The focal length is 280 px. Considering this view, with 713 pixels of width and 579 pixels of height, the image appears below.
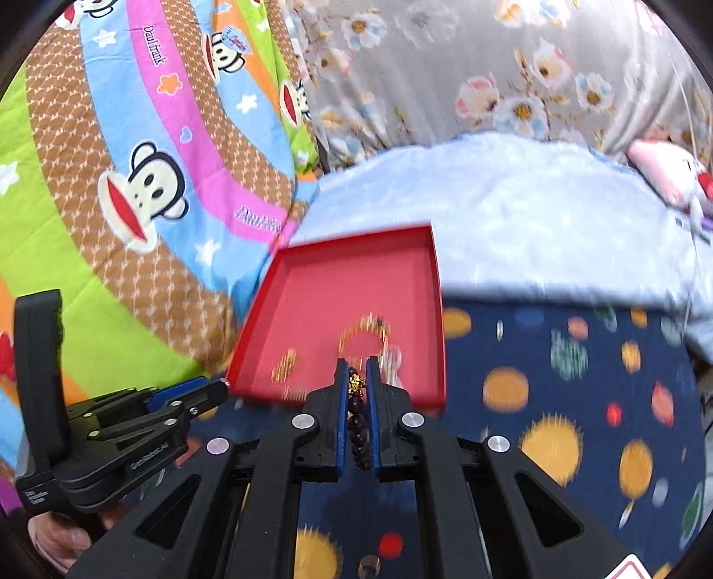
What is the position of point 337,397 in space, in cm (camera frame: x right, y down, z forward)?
(-0.7, 3.3, 9.0)

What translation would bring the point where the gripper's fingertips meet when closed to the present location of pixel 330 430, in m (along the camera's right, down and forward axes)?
(-0.009, 0.002, -0.054)

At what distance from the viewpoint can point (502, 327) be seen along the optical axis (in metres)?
0.304

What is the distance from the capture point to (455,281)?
348mm

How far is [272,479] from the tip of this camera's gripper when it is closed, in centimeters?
8.1

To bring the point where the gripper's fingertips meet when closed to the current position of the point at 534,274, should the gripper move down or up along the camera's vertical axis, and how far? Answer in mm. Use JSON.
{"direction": "up", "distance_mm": 71}

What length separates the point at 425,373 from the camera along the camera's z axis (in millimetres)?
279

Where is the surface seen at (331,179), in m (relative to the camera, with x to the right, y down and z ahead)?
(-0.088, -0.396, 0.843)

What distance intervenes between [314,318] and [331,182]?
60.6 cm

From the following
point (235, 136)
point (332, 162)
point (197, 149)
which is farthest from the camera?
point (332, 162)

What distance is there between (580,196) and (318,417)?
0.727 metres

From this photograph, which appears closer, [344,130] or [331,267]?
[331,267]

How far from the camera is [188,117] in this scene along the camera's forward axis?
0.434 m

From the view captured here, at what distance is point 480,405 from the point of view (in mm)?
239

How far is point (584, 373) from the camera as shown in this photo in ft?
0.717

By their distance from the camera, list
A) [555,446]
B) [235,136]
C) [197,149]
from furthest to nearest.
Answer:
1. [235,136]
2. [197,149]
3. [555,446]

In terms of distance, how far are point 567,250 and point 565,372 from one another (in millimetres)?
211

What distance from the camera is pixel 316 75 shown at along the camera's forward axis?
0.804m

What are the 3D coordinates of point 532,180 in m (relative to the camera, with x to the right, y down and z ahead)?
(0.460, -0.316, 0.572)

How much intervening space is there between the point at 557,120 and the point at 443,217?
30.10 inches

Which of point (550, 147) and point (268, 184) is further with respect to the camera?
point (550, 147)

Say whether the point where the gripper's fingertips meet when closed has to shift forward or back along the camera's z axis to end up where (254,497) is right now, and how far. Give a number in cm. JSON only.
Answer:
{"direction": "back", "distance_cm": 8.5}

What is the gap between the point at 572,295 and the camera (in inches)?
11.13

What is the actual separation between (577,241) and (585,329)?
17.8 cm

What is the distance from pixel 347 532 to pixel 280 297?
338 millimetres

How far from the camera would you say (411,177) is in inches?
28.91

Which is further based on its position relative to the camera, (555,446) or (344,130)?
(344,130)
